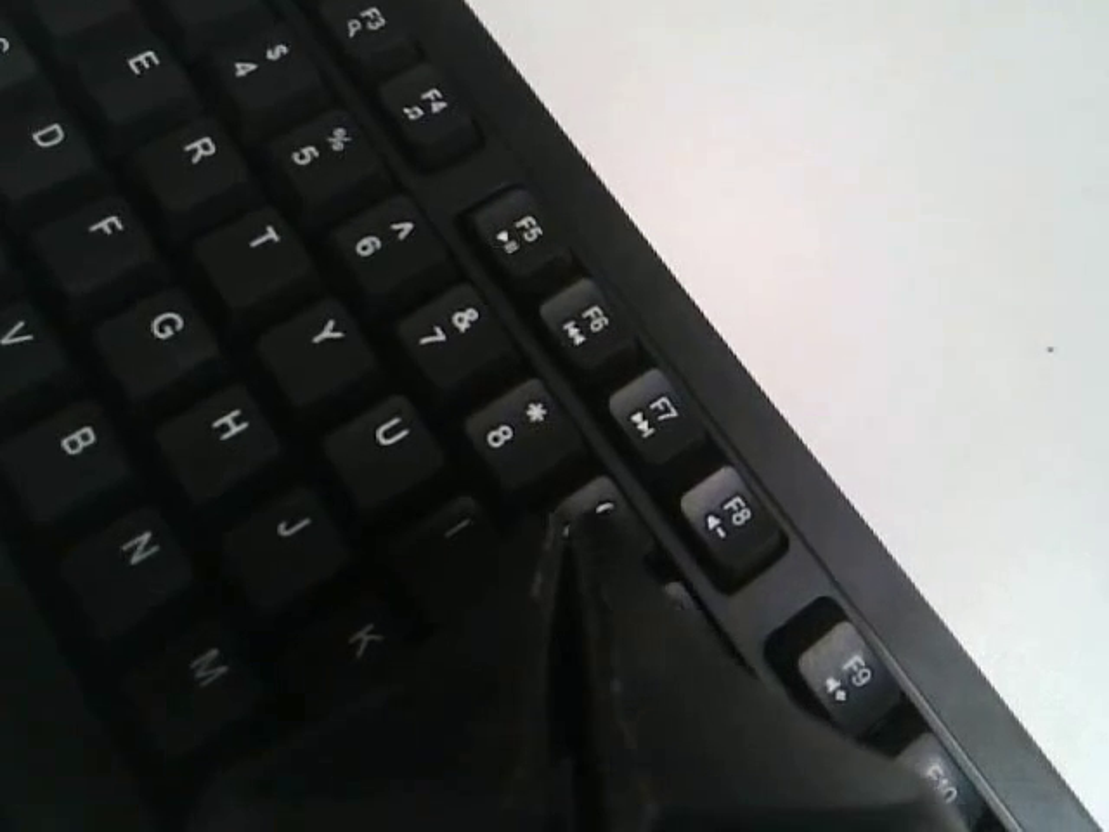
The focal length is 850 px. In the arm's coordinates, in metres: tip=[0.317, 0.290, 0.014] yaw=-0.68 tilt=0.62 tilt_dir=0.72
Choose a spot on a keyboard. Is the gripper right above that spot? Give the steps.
Keyboard: pixel (337, 321)
Going straight down, the gripper lands at: (557, 619)
Offset right in the image: about -0.035 m
Offset up in the image: about 0.045 m
Image right, in the arm's axes = (cos(yaw), sin(yaw)) = (cos(-0.68), sin(-0.68)) = (0.778, -0.629)
Image up, in the arm's axes = (-sin(yaw), cos(yaw)) = (0.629, 0.778)
Move = offset right * image right + offset up * image up = -0.035 * (0.778, -0.629) + 0.045 * (0.629, 0.778) = (0.001, 0.057) m
New position = tip + move = (0.317, 0.290) + (0.001, 0.057) = (0.318, 0.347) m
Length of the move = sqrt(0.001^2 + 0.057^2) = 0.057 m
Lined up (within 0.02 m)? 0.057 >= 0.02, so no
